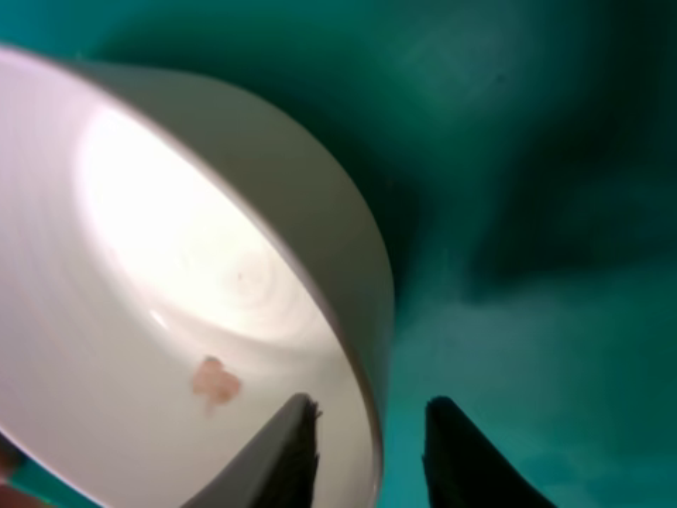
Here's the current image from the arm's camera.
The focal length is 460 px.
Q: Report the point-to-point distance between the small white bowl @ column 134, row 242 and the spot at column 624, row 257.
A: 12.0 centimetres
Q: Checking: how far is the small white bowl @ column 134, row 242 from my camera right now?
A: 12.8 centimetres
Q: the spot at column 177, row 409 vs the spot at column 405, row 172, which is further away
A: the spot at column 177, row 409
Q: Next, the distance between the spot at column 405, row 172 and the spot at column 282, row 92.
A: 3.3 centimetres
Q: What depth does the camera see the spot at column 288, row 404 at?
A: 8.8 centimetres
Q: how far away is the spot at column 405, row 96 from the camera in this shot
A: 9.4 centimetres
